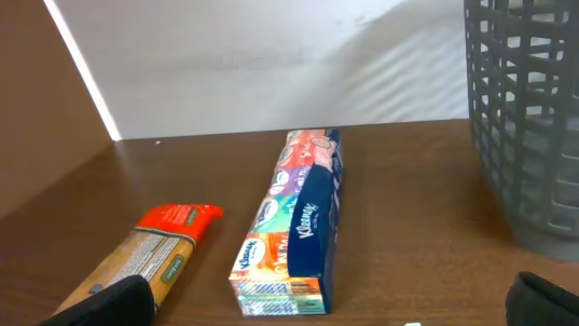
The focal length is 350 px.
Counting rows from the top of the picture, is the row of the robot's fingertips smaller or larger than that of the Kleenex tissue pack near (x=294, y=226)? Larger
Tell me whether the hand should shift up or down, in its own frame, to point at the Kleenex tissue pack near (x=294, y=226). Down
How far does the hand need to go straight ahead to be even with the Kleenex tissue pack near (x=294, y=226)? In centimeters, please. 18.1 cm
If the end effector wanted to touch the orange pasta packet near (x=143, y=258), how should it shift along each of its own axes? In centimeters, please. Left by 18.2 cm / down by 14.6 cm / forward by 18.6 cm
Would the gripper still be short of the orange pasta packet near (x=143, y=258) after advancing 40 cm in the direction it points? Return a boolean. False
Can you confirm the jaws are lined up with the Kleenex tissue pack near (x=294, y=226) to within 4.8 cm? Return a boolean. False
